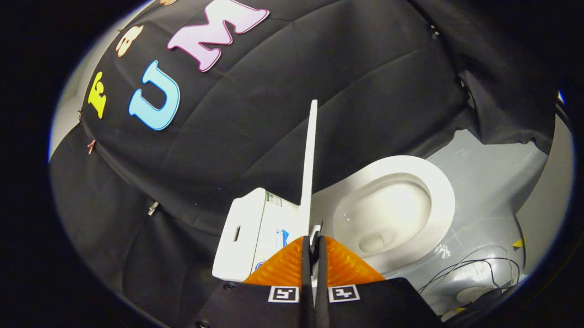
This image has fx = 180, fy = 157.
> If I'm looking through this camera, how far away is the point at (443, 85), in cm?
54.4 cm
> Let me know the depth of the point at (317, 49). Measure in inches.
20.5 in
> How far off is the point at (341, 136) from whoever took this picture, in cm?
74.1 cm
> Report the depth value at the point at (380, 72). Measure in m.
0.559 m
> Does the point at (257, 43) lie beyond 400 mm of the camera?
yes
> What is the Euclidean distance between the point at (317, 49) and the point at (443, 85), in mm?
625 mm
